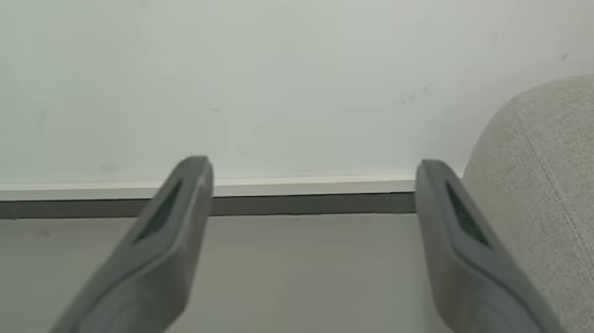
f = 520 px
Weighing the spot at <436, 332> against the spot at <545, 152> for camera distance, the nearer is the spot at <545, 152>.
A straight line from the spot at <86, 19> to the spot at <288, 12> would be 280 mm long.
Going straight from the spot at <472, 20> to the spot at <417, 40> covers 74 mm.
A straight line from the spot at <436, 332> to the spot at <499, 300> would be 607 mm long.
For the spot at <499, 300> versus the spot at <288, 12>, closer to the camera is the spot at <499, 300>.
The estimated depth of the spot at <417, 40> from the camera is 668 mm.
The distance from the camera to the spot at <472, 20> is 644 mm.
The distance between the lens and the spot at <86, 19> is 711 mm.
